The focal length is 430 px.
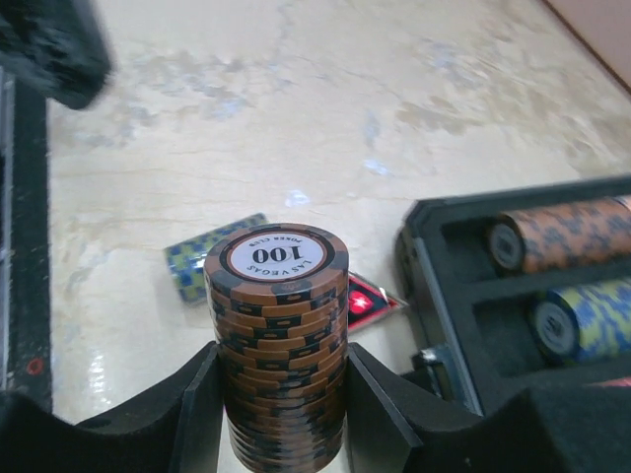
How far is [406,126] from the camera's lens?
368 mm

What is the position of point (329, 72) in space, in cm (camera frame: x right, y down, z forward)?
(1.3, -15.0, 39.4)

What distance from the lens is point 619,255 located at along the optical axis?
252 mm

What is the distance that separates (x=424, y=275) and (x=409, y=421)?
183 mm

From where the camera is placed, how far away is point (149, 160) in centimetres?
33.4

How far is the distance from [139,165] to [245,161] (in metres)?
0.084

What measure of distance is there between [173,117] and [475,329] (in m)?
0.284

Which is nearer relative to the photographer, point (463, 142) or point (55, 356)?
point (55, 356)

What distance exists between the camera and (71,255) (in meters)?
0.289

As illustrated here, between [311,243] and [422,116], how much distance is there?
0.289m

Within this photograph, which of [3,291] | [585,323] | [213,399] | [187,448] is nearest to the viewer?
[187,448]

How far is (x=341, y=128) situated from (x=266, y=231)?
9.85 inches

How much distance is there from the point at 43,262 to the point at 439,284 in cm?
26.1

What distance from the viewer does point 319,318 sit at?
4.21 inches

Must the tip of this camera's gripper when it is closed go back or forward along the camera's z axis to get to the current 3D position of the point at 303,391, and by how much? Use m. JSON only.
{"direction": "back", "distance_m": 0.033}

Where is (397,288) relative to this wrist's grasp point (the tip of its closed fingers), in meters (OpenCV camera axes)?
(0.066, -0.003, 0.149)

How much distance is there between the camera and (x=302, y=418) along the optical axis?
4.57 inches

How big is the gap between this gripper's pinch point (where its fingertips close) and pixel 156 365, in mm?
149

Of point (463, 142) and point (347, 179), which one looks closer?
point (347, 179)

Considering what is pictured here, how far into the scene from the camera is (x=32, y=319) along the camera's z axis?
266 millimetres

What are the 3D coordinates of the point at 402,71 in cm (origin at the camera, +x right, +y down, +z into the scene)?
(8.0, -15.3, 40.1)

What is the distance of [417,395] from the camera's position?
8.9 centimetres

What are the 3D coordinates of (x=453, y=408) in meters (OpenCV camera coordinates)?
(0.026, 0.032, 0.081)

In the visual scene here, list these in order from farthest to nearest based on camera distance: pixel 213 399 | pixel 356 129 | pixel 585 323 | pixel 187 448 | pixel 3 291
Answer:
pixel 356 129 > pixel 3 291 > pixel 585 323 > pixel 213 399 > pixel 187 448

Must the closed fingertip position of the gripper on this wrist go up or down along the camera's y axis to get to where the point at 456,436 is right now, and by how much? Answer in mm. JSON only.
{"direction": "up", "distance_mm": 18}

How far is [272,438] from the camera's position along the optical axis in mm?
120

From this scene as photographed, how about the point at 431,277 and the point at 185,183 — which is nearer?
the point at 431,277
